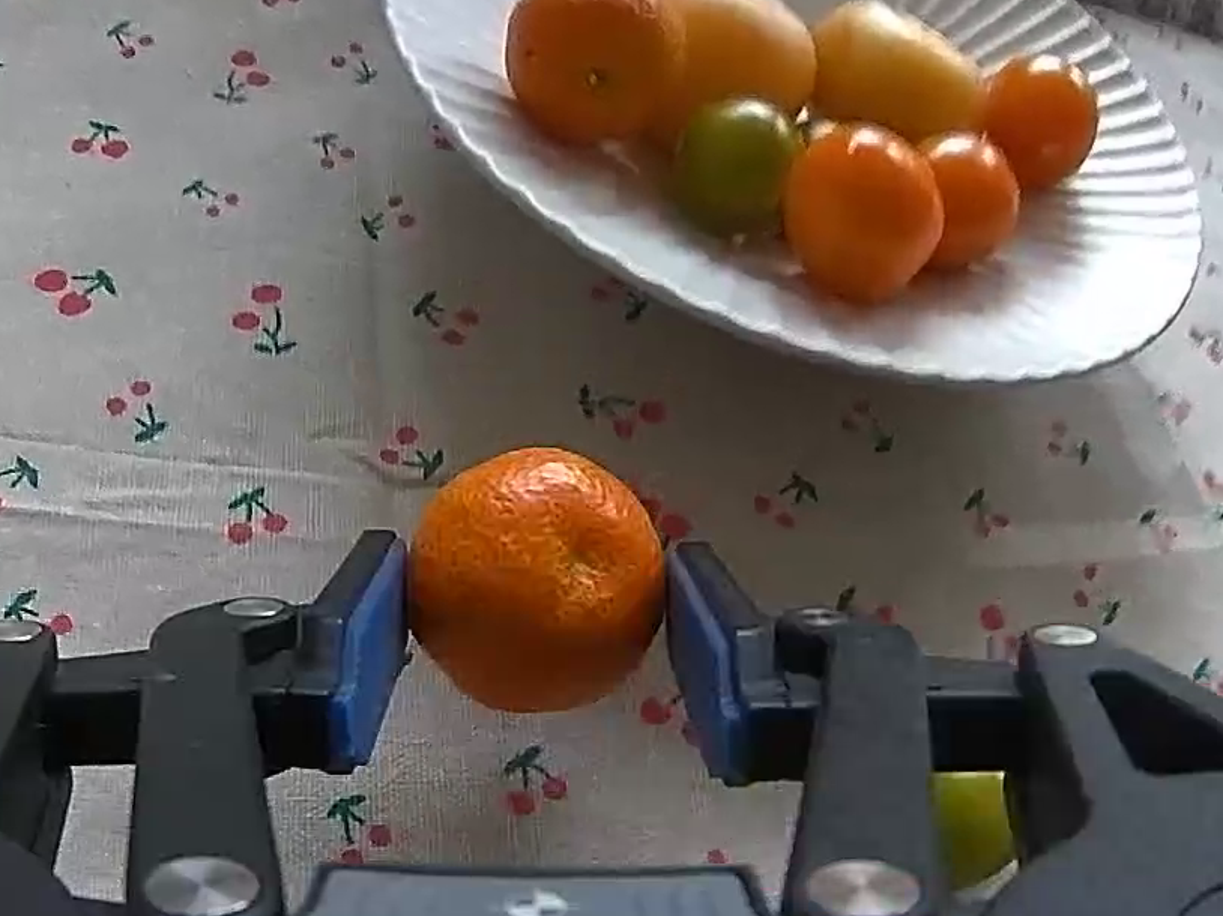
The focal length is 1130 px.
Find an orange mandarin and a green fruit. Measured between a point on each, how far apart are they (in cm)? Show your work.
Orange mandarin: at (537, 577), depth ~ 13.9 cm
Green fruit: at (974, 826), depth ~ 15.9 cm
Gap in the image plane ~ 8.8 cm
Depth gap = 15.9 - 13.9 = 2.0 cm
Distance = sqrt(gap in the image plane**2 + depth gap**2) = sqrt(8.8**2 + 2.0**2) = 9.0 cm
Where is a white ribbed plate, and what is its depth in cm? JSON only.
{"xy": [1093, 314], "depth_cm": 22.3}
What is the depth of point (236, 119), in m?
0.263
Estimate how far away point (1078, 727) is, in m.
0.073
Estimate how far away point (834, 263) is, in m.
0.212
